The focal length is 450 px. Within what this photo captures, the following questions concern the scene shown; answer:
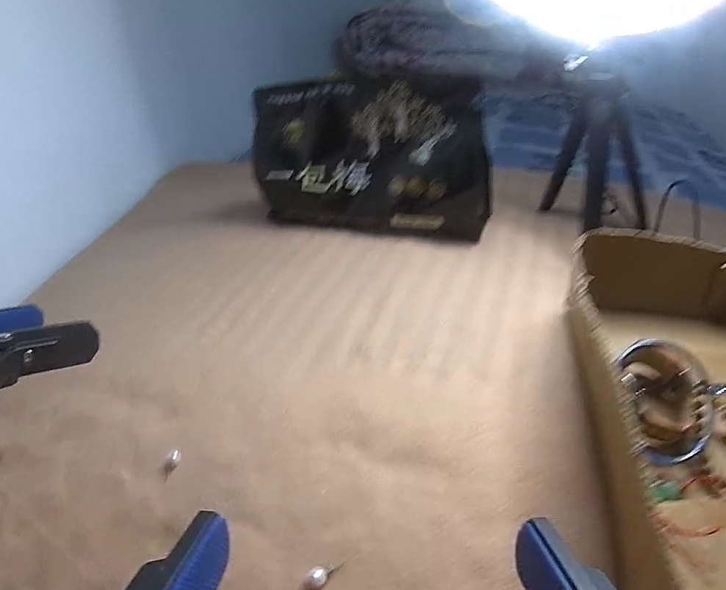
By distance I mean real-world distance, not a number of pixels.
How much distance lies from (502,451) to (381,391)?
0.275ft

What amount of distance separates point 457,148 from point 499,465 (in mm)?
270

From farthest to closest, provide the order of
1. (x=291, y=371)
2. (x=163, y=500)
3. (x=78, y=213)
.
(x=78, y=213), (x=291, y=371), (x=163, y=500)

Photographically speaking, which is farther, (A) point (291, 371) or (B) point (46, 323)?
(B) point (46, 323)

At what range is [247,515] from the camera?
0.21 meters

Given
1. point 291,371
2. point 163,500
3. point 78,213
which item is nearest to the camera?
point 163,500

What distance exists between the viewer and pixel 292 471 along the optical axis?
0.761 ft

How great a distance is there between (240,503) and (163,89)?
0.68 metres

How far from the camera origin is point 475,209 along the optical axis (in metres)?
0.39

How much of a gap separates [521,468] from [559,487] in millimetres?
23

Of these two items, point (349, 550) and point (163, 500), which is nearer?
point (349, 550)

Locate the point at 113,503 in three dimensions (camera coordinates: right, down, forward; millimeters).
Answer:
(-158, 121, 228)

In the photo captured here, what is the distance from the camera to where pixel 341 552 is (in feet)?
0.62

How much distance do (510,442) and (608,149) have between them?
26.6 cm

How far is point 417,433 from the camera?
0.797 ft

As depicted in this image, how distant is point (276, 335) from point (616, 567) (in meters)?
0.27

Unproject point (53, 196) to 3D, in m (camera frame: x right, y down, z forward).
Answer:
(-0.409, -0.157, 0.498)

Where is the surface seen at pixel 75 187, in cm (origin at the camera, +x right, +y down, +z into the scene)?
(-39.4, -17.3, 52.8)

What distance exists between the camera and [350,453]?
0.24m

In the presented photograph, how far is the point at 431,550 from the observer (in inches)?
7.30

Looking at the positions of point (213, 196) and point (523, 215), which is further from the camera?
point (213, 196)

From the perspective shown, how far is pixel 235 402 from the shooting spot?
0.28 m

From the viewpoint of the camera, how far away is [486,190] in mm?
400
